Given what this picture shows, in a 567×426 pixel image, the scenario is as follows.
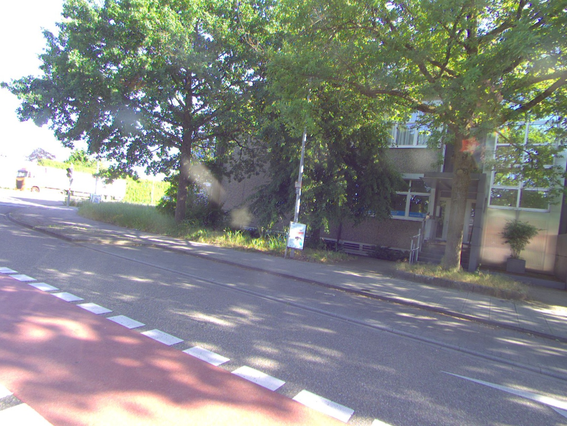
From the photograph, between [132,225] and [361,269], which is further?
[132,225]

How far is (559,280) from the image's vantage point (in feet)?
42.3

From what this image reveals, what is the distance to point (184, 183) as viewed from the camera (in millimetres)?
16541

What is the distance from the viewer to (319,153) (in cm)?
1446

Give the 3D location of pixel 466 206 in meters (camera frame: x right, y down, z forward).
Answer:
(5.46, -0.17, 10.45)

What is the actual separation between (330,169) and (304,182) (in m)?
1.26

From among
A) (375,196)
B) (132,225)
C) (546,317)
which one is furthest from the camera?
(132,225)

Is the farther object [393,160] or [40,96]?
[393,160]

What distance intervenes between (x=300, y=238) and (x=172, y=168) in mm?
12869

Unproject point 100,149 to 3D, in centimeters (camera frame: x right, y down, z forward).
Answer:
(-1040, -342, 1988)

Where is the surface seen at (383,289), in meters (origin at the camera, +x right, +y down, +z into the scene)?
(2.50, 1.84, 8.71)

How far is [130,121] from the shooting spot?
46.6ft

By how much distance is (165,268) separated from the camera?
8700 millimetres

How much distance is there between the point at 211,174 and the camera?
75.8ft

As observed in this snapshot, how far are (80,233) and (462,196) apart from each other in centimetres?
1270

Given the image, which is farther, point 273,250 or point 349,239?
point 349,239

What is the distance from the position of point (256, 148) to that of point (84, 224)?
474 inches

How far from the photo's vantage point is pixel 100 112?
16.8 metres

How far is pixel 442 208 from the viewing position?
18593 mm

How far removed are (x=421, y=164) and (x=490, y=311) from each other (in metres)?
12.3

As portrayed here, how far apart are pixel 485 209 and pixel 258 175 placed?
12.8 m

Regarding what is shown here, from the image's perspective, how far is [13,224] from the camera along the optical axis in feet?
46.1

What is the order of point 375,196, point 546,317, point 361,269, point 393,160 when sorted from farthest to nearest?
point 393,160, point 375,196, point 361,269, point 546,317
